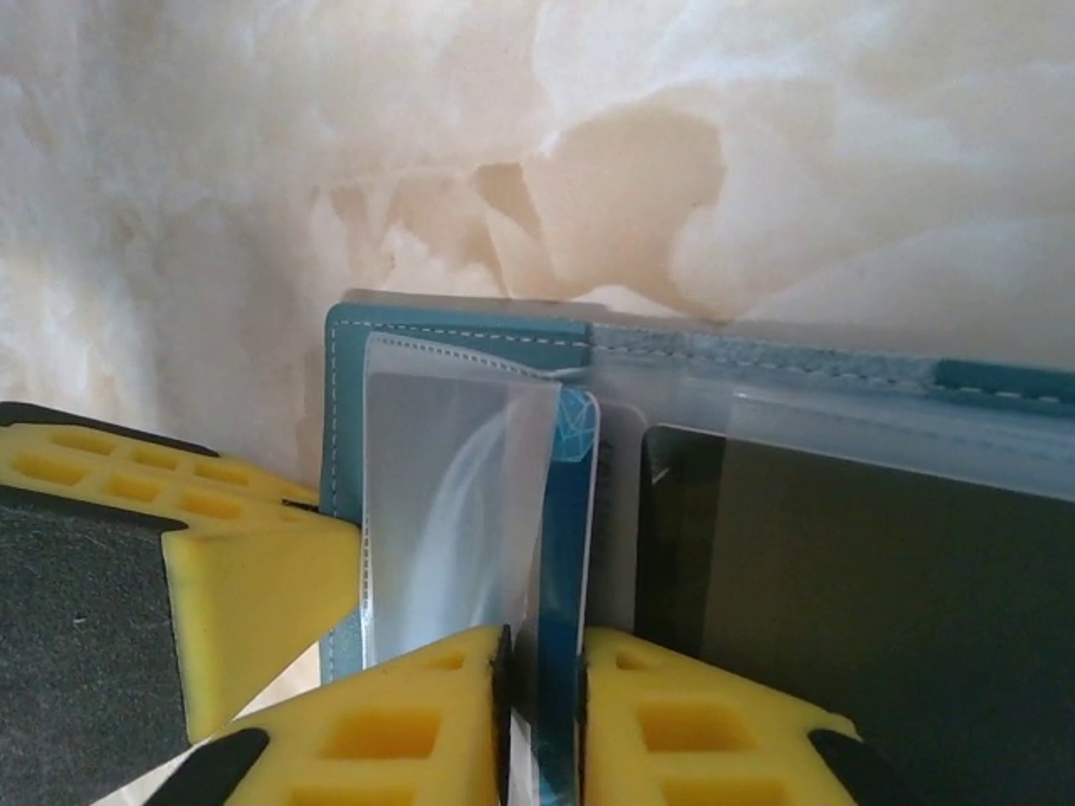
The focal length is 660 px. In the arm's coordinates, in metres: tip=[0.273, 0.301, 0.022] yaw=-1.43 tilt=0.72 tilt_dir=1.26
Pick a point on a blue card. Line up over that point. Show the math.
Blue card: at (573, 486)
Going straight down, the gripper lands at: (542, 659)
Offset right in the image: about 0.007 m
Offset up in the image: about 0.026 m
Image right, in the arm's axes = (cos(yaw), sin(yaw)) = (cos(-1.43), sin(-1.43)) = (0.140, -0.990)
Image up, in the arm's axes = (-sin(yaw), cos(yaw)) = (0.990, 0.140)
Move = offset right * image right + offset up * image up = 0.007 * (0.140, -0.990) + 0.026 * (0.990, 0.140) = (0.027, -0.003) m
Goal = tip + move = (0.273, 0.301) + (0.027, -0.003) = (0.300, 0.298) m
Distance to move = sqrt(0.027^2 + (-0.003)^2) = 0.027 m
Lined up before moving (within 0.02 m)? 0.027 >= 0.02, so no
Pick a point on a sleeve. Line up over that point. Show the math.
Sleeve: at (444, 521)
Going straight down, the gripper lands at: (542, 659)
Offset right in the image: about -0.022 m
Offset up in the image: about 0.014 m
Image right, in the arm's axes = (cos(yaw), sin(yaw)) = (cos(-1.43), sin(-1.43)) = (0.140, -0.990)
Image up, in the arm's axes = (-sin(yaw), cos(yaw)) = (0.990, 0.140)
Move = offset right * image right + offset up * image up = -0.022 * (0.140, -0.990) + 0.014 * (0.990, 0.140) = (0.011, 0.024) m
Goal = tip + move = (0.273, 0.301) + (0.011, 0.024) = (0.284, 0.325) m
Distance to move = sqrt(0.011^2 + 0.024^2) = 0.026 m
Lined up before moving (within 0.02 m)? 0.026 >= 0.02, so no
